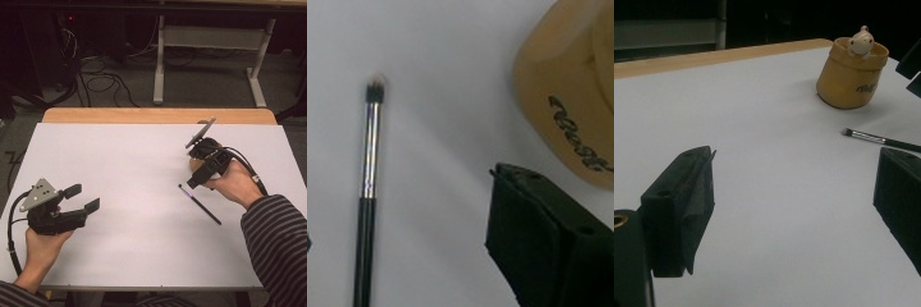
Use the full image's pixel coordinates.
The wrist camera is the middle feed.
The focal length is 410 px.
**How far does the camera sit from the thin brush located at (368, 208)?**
17.2 cm.

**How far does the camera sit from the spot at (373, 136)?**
17.7 cm.

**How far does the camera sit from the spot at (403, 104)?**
18.1 cm.

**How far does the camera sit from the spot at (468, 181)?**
18.5 cm.

